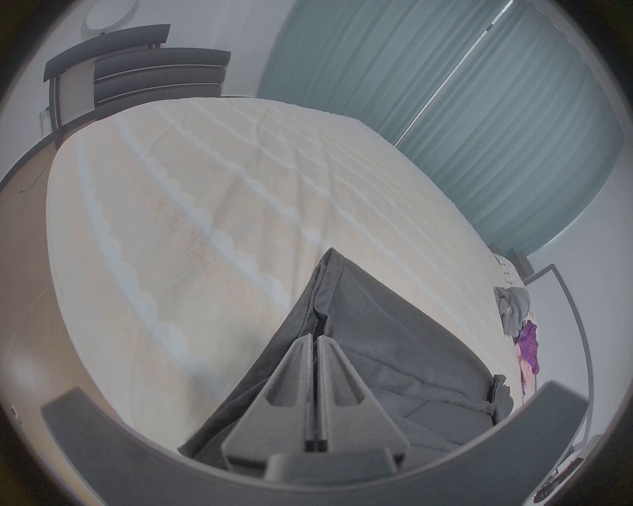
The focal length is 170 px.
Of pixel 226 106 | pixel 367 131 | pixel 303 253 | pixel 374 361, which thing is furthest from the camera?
pixel 367 131

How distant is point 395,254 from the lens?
9.48 inches

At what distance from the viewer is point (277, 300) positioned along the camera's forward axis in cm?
13.1

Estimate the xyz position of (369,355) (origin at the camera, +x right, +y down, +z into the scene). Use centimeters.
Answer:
(4.3, 8.3, 12.2)

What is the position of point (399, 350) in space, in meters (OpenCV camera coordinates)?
(0.076, 0.089, 0.135)

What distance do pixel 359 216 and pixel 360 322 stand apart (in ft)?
0.532

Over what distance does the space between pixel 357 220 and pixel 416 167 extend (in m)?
1.036

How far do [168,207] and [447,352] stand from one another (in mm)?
338

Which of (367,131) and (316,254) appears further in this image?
(367,131)

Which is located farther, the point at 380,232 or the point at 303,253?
the point at 380,232

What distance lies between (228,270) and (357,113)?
166.5cm

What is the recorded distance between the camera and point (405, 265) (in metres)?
0.239

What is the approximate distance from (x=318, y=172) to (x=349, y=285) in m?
0.199

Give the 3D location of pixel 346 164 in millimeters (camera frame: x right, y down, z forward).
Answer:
(66, -192, 343)

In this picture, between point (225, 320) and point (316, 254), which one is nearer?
point (225, 320)

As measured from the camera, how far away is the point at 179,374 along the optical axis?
0.243 feet

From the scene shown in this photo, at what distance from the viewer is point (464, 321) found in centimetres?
24.4

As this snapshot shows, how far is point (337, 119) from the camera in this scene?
67.7 centimetres

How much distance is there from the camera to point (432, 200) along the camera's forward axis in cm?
57.3

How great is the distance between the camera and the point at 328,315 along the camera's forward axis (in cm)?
12.5

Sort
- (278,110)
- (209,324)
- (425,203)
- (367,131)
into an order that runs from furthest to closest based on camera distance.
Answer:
1. (367,131)
2. (425,203)
3. (278,110)
4. (209,324)

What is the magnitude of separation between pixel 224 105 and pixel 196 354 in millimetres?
461

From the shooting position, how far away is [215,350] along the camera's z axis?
0.305 feet
